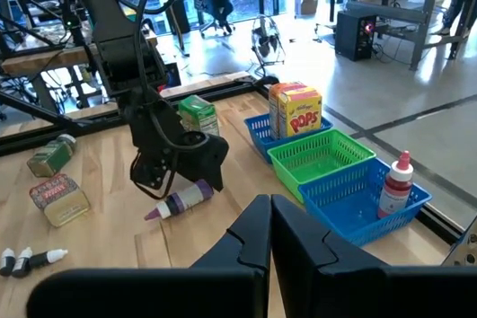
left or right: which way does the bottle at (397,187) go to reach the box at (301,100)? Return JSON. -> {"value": "left"}
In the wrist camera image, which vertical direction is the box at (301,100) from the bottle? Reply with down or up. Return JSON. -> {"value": "up"}
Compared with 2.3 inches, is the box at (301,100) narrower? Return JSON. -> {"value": false}
